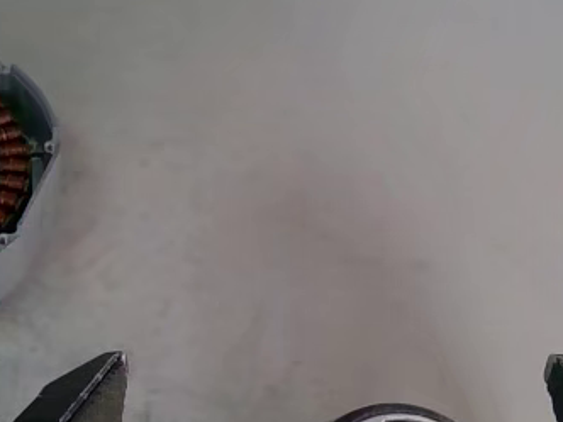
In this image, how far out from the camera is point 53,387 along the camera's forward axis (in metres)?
0.088

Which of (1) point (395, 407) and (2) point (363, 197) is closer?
(1) point (395, 407)

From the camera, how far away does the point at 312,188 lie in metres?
0.228

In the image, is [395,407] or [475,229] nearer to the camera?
[395,407]

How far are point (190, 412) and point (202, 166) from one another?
8.7 cm

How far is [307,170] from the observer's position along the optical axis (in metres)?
0.233

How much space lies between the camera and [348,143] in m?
0.250

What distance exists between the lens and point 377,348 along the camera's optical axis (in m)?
0.190

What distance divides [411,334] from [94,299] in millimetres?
92

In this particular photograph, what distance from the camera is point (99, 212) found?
192 millimetres

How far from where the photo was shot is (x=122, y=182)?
203 mm

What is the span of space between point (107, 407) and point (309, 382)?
0.093m

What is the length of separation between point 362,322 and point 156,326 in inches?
2.38

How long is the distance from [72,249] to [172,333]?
0.118 feet

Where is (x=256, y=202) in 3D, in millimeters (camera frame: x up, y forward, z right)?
(2, 215, -8)

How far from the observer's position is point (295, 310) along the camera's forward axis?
19.0 cm

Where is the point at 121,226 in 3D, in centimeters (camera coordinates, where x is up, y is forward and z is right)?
(-0.5, 19.1, -4.6)

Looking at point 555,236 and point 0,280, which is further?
point 555,236

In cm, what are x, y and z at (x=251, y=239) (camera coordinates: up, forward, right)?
(-0.9, 20.4, -0.9)

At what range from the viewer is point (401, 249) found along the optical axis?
0.220 meters
